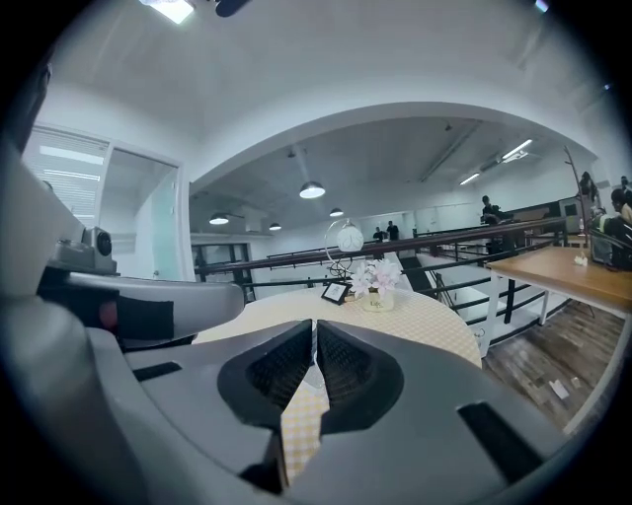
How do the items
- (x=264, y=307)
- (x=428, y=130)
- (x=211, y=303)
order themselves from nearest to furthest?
1. (x=211, y=303)
2. (x=264, y=307)
3. (x=428, y=130)

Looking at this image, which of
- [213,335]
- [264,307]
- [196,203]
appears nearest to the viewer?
[213,335]

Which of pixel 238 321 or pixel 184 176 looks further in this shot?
pixel 184 176

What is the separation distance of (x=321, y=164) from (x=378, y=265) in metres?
3.56

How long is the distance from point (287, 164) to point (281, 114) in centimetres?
212.2

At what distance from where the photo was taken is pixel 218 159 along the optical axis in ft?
4.61

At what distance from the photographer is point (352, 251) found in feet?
2.26

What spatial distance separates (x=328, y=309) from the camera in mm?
616

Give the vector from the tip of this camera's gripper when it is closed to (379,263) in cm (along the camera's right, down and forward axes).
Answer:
(23.4, 0.1, 40.0)

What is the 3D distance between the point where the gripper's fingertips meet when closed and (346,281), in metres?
0.64

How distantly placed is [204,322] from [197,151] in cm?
262.3

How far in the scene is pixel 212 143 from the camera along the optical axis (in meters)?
1.46

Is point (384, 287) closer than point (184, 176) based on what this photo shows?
Yes

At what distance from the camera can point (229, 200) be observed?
424.9 centimetres

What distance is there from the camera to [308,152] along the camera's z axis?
288.4 cm

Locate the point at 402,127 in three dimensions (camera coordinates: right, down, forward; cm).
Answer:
(169.5, -238.2, 219.8)

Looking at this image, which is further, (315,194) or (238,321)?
(315,194)

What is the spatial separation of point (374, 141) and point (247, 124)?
260.1cm

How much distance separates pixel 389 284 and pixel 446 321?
218 millimetres

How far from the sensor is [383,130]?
91.82 inches

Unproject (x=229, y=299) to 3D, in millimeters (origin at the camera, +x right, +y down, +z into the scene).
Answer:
(-53, 31, 82)

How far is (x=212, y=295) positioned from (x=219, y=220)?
4352 millimetres

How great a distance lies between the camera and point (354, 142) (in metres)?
2.68

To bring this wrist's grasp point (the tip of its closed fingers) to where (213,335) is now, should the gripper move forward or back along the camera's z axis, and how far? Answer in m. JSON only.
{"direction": "forward", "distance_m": 0.340}

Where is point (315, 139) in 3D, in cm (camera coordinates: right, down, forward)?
(-1.0, -213.4, 252.6)

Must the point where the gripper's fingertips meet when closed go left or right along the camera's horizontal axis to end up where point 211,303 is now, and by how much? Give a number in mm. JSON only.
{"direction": "left", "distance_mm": 52}

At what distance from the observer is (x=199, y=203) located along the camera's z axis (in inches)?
141.75
